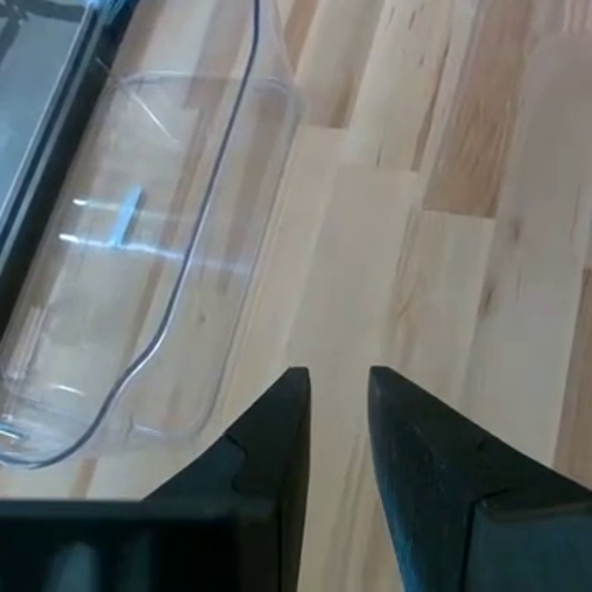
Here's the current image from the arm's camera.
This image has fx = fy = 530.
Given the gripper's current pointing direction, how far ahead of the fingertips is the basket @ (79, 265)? 225 millimetres.
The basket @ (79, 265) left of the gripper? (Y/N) Y.
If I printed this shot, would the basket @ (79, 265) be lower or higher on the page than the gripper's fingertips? Higher.
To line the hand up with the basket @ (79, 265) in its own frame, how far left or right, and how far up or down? Left by 147 millimetres / down by 38 millimetres.
